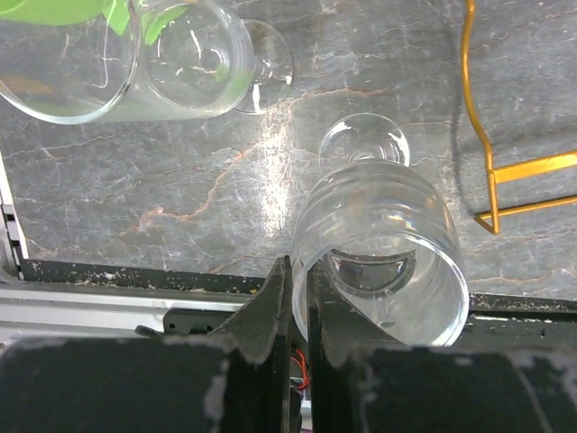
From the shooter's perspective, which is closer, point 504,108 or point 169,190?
point 504,108

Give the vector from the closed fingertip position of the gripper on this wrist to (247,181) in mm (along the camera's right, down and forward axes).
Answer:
(-42, -51, 212)

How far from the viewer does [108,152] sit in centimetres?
36.8

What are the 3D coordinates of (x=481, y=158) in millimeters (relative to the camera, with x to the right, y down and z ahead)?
(168, -50, 330)

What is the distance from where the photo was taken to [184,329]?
0.408 m

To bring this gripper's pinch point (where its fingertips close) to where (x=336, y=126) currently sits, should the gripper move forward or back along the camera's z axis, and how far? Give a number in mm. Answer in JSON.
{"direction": "forward", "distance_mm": 187}

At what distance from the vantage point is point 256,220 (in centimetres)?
37.2

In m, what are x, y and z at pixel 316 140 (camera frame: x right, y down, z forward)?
(0.025, -0.067, 0.342)

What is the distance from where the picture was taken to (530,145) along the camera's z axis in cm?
32.2

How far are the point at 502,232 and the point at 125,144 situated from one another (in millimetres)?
355

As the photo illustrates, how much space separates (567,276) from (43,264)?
20.98 inches

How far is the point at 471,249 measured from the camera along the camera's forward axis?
357 mm

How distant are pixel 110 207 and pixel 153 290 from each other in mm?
97

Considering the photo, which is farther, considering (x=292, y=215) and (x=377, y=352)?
(x=292, y=215)

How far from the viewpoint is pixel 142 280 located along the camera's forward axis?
16.31 inches

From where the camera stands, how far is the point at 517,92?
31.0cm

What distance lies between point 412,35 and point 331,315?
0.287 metres

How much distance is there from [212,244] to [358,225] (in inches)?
10.89

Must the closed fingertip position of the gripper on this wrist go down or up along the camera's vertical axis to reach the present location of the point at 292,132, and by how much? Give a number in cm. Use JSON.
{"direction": "up", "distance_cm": 9.3}

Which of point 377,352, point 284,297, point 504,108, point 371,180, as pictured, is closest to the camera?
point 377,352

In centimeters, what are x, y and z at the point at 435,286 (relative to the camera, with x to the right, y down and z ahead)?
(5.5, 2.6, 14.3)

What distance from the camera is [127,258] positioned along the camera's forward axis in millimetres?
401

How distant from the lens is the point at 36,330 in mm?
443

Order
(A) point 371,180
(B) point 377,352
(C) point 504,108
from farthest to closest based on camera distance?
(C) point 504,108 → (A) point 371,180 → (B) point 377,352

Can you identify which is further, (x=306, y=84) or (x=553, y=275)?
(x=553, y=275)

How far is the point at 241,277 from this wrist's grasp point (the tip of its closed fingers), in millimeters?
256
